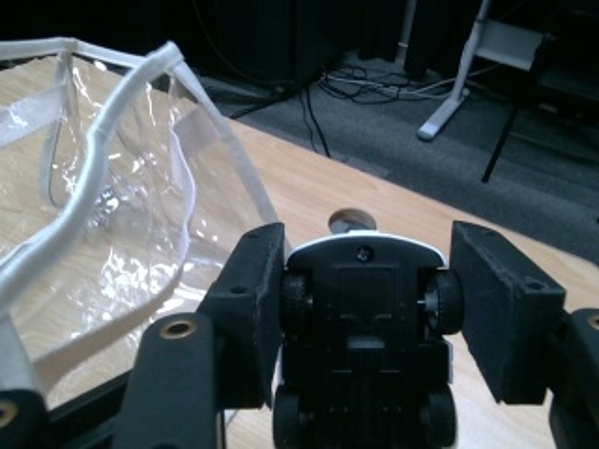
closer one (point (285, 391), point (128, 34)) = point (285, 391)
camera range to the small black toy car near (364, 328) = 9.2 cm
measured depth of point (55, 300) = 34.2 cm
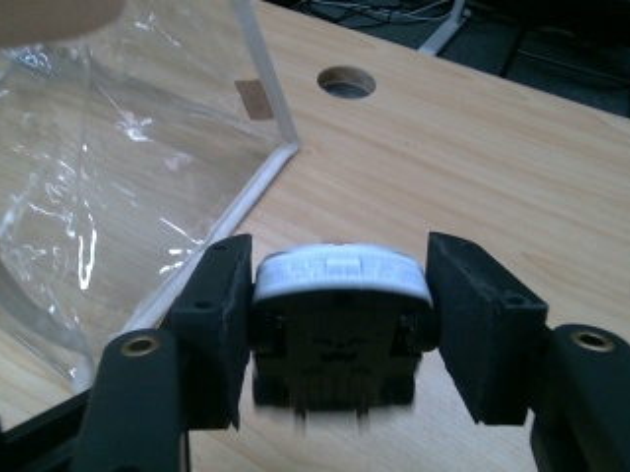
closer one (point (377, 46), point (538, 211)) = point (538, 211)
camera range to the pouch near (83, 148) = 28.5 cm
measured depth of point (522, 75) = 151.3 cm
